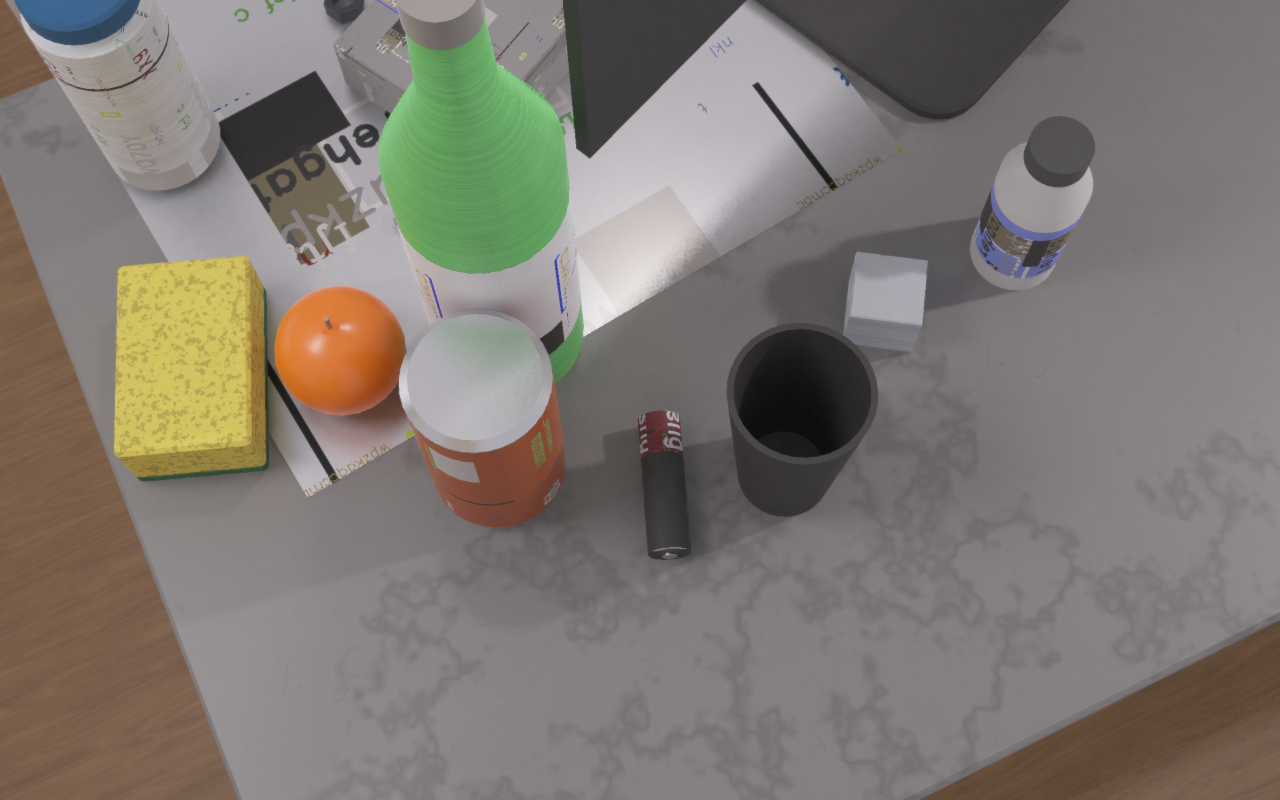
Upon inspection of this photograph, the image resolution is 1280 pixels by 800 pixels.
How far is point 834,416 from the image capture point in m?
0.779

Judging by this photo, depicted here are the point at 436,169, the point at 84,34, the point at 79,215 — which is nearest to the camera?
the point at 436,169

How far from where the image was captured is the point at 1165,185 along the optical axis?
2.866 ft

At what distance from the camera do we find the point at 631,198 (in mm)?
873

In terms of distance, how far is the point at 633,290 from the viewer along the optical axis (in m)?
0.854

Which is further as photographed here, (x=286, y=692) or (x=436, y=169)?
(x=286, y=692)

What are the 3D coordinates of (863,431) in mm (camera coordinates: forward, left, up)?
(709, -96, -13)

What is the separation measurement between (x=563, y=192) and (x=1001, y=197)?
9.03 inches

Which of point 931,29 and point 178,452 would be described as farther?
point 931,29

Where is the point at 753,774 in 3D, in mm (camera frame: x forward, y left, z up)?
(768, -53, -174)

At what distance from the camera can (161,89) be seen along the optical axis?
2.617 ft

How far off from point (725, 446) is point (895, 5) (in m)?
0.268

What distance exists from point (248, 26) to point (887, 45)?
35.0 cm

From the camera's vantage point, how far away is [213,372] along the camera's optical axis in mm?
796

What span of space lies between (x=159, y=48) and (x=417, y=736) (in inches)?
13.58

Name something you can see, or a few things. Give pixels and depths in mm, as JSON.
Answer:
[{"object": "can", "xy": [485, 416], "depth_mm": 701}, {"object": "bottle", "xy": [481, 182], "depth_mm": 641}]

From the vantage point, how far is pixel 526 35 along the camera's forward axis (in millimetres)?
861

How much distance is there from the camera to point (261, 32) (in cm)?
91.1
